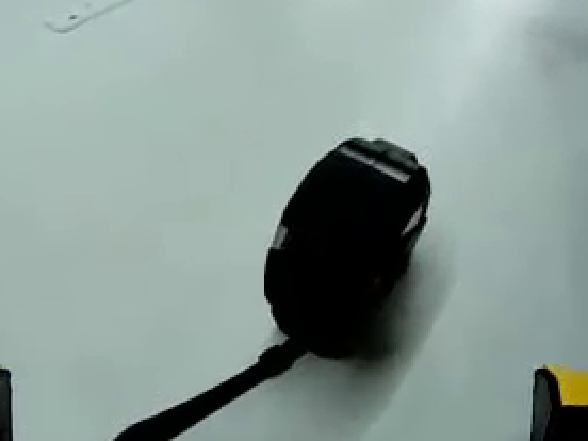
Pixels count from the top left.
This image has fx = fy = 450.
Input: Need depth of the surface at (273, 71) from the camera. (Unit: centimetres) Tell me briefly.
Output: In this image, the depth of the surface at (273, 71) is roughly 37.9 cm.
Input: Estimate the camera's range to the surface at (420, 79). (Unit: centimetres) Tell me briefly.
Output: From the lens, the surface at (420, 79) is about 37.6 cm away.
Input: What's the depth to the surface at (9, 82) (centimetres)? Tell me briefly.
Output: In camera coordinates, the surface at (9, 82) has a depth of 37.7 cm.
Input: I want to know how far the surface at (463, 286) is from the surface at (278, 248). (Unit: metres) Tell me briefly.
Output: The estimated distance from the surface at (278, 248) to the surface at (463, 286) is 0.126 m.
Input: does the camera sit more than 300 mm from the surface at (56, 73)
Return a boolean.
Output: True
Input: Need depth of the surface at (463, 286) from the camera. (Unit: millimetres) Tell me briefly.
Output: In this image, the depth of the surface at (463, 286) is roughly 240 mm.
